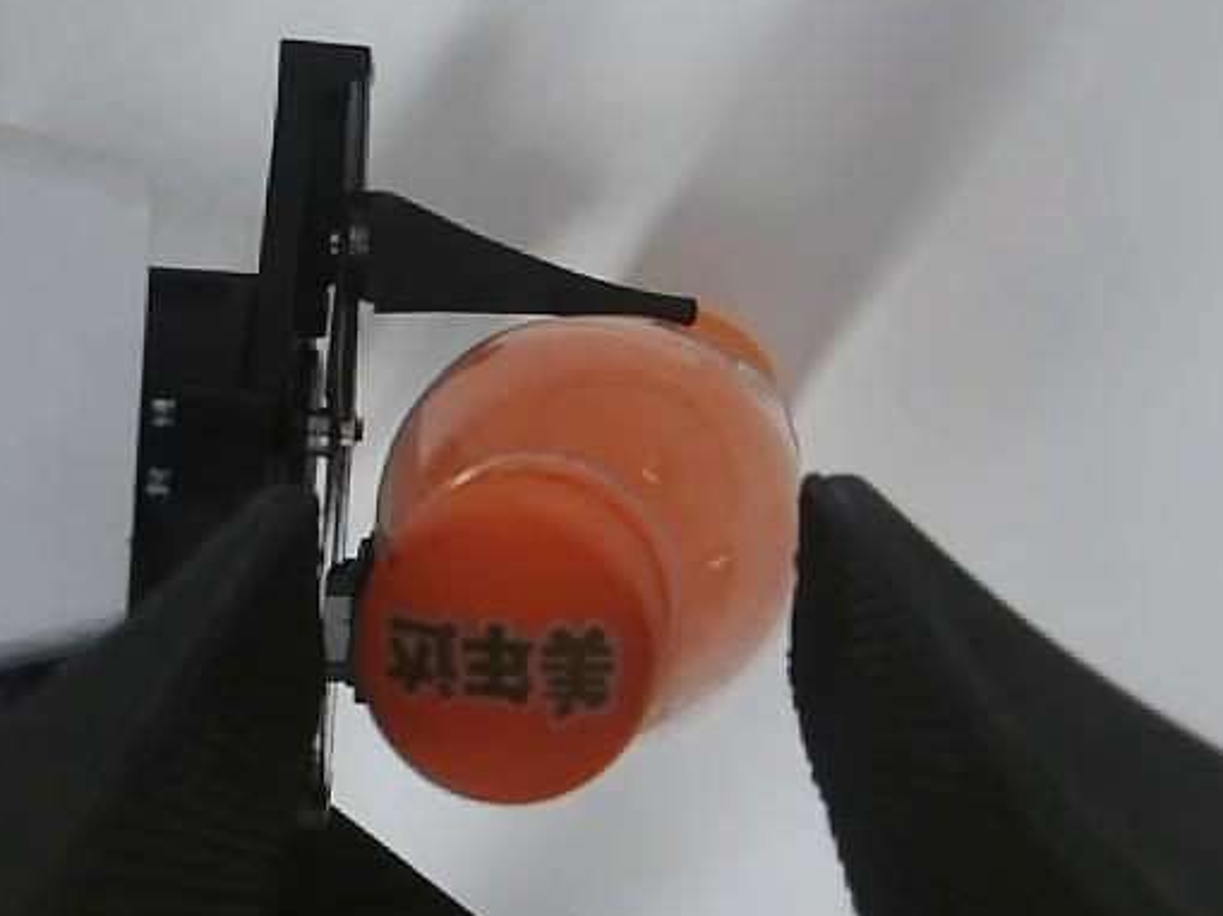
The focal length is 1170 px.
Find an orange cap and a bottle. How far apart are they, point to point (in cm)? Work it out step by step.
Orange cap: pixel (514, 615), depth ≈ 11.1 cm
Bottle: pixel (583, 567), depth ≈ 11.1 cm
Gap across the image ≈ 0.8 cm
Depth gap = 11.1 - 11.1 = 0.0 cm
Distance = √(gap across the image² + depth gap²) = √(0.8² + 0.0²) = 0.8 cm
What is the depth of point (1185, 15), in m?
0.33
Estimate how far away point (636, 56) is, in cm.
35.4
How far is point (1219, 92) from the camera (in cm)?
32.5
